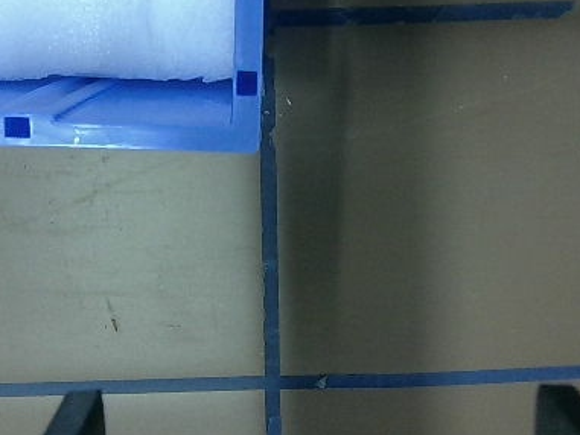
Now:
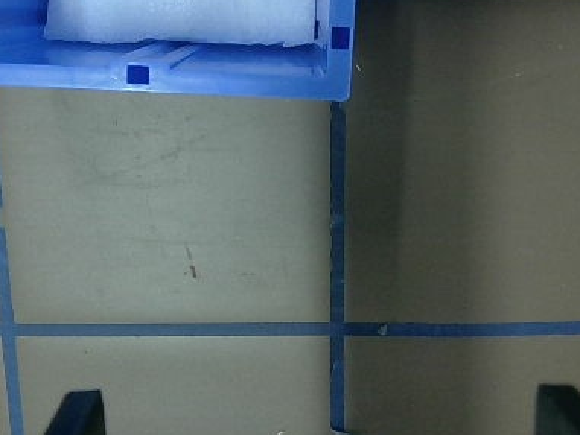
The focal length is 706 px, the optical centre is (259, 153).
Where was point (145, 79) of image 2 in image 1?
[25, 132]
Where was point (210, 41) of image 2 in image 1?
[122, 77]
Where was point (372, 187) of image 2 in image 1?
[307, 230]
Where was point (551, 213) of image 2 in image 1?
[500, 254]
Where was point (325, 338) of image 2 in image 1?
[259, 392]
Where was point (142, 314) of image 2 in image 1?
[60, 371]
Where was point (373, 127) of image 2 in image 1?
[307, 165]
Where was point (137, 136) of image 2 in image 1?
[49, 178]
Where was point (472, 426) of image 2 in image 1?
out of view
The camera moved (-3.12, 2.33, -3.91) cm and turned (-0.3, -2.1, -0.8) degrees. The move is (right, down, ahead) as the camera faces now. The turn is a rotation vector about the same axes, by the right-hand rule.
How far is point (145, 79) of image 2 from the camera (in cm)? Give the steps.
In image 1: (25, 132)
Lens distortion: small
Corrected for the turn = (25, 132) rotated by (0.3, 2.1, 0.8) degrees = (54, 126)
Disparity in x = 54 - 145 = -91 px
Pixels from centre = 54 - 259 = -205 px
Depth = (focal length * move right - pixels from centre * move ahead) / disparity = (706 * (-3.12) - (-205) * (-3.91)) / (-91) = (-2202.72 - 801.55) / (-91) = -3004.27 / (-91) = 33.0 cm
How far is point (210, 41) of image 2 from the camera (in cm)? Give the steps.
In image 1: (122, 77)
Lens distortion: small
Corrected for the turn = (122, 77) rotated by (0.3, 2.1, 0.8) degrees = (150, 72)
Disparity in x = 150 - 210 = -60 px
Pixels from centre = 150 - 259 = -109 px
Depth = (focal length * move right - pixels from centre * move ahead) / disparity = (706 * (-3.12) - (-109) * (-3.91)) / (-60) = (-2202.72 - 426.19) / (-60) = -2628.91 / (-60) = 43.8 cm
